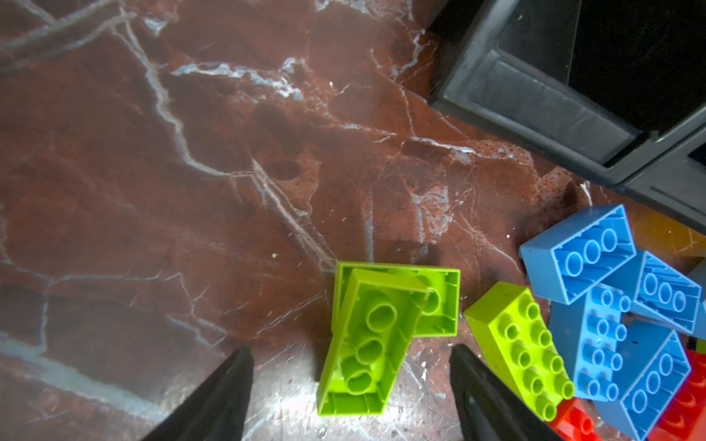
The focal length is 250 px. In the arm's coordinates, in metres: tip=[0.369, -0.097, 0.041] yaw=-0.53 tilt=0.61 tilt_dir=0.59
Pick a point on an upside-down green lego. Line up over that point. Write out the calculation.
Upside-down green lego: pixel (363, 343)
Where the gripper would land: (344, 348)
Gap right in the image ≈ 0.008 m
Gap up in the image ≈ 0.002 m
Image right, in the arm's axes = (cos(yaw), sin(yaw)) = (cos(-0.53), sin(-0.53)) = (0.863, -0.506)
Image up, in the arm's axes = (-sin(yaw), cos(yaw)) = (0.506, 0.863)
Move = gap right * image right + gap up * image up = 0.008 * (0.863, -0.506) + 0.002 * (0.506, 0.863) = (0.008, -0.002) m
Target = tip + move = (0.369, -0.097) + (0.008, -0.002) = (0.377, -0.099) m
Length of the move = sqrt(0.008^2 + (-0.002)^2) = 0.008 m
Lined up to begin with (within 0.02 m)? 0.008 < 0.02, so yes
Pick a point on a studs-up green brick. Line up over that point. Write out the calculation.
Studs-up green brick: pixel (523, 351)
Where the gripper would land: (344, 348)
Gap right in the image ≈ 0.094 m
Gap up in the image ≈ -0.011 m
Image right, in the arm's axes = (cos(yaw), sin(yaw)) = (cos(-0.53), sin(-0.53)) = (0.863, -0.506)
Image up, in the arm's axes = (-sin(yaw), cos(yaw)) = (0.506, 0.863)
Move = gap right * image right + gap up * image up = 0.094 * (0.863, -0.506) + (-0.011) * (0.506, 0.863) = (0.076, -0.057) m
Target = tip + move = (0.369, -0.097) + (0.076, -0.057) = (0.445, -0.154) m
Length of the move = sqrt(0.076^2 + (-0.057)^2) = 0.095 m
Lined up to begin with (within 0.02 m)? 0.095 >= 0.02, so no
